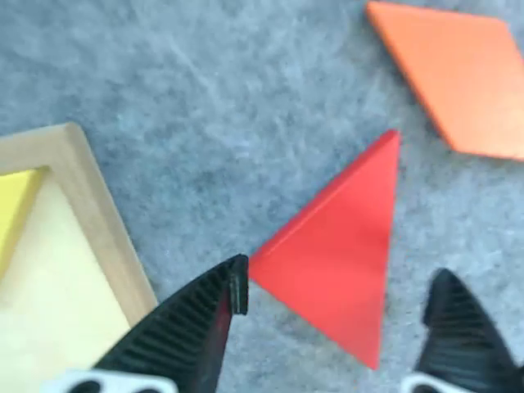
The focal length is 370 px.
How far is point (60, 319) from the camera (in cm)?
14.6
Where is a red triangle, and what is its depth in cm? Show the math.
Location: (322, 265)
Opposite edges: (273, 238), (387, 249)
Span in the image = √((387 - 273)² + (249 - 238)²) = 115 px
Real span ≈ 3.9 cm
Depth = focal length · real span / span in the image = 370 · 3.9 / 115 = 12.5 cm
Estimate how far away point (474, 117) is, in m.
0.10
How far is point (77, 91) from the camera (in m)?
0.11
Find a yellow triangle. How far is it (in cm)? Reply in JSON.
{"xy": [19, 187], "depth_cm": 11.4}
